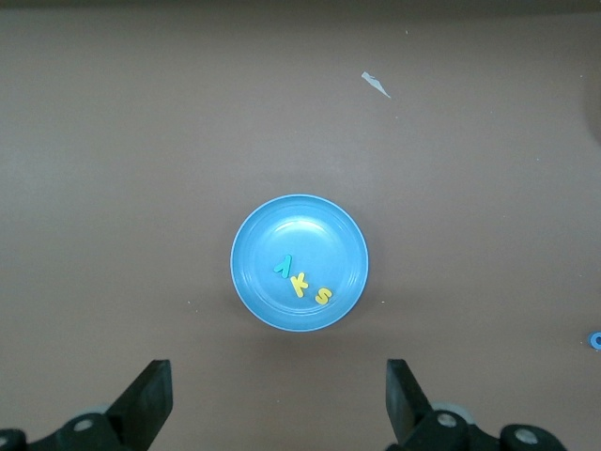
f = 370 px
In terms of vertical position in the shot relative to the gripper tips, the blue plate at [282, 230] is further up.
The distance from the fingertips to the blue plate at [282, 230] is 38.0 centimeters.
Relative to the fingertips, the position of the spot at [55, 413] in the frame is lower.
